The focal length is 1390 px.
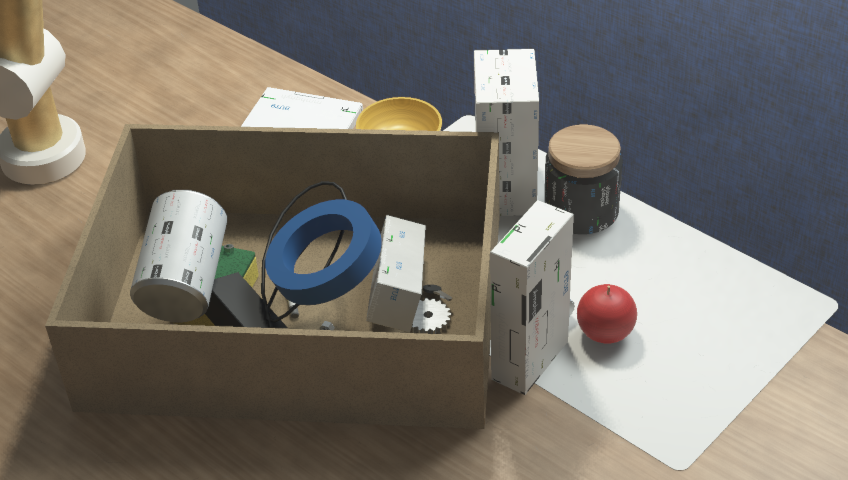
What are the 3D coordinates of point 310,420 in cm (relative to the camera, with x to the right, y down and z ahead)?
(-10.8, 17.2, 133.1)

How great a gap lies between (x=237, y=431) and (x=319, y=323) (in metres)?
0.154

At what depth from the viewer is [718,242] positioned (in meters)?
1.494

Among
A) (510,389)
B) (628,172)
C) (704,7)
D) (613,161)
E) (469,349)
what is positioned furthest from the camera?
(628,172)

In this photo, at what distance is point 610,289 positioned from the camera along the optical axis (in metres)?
1.371

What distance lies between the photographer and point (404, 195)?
1.517 metres

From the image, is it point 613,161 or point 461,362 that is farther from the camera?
point 613,161

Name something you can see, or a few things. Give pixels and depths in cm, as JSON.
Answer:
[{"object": "box", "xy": [530, 296], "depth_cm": 126.3}]

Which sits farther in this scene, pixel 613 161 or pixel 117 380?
pixel 613 161

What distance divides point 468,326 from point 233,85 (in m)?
0.517

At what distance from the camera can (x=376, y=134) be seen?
1.463 m

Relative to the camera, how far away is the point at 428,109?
1.642 meters

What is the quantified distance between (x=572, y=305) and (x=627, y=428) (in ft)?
0.504

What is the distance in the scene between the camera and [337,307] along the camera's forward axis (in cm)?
144.0

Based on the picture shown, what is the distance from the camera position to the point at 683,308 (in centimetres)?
142.4

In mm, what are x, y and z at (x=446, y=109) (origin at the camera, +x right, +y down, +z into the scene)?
(35, -203, 2172)

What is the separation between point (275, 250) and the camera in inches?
53.59

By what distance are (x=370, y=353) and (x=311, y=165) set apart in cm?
31.0
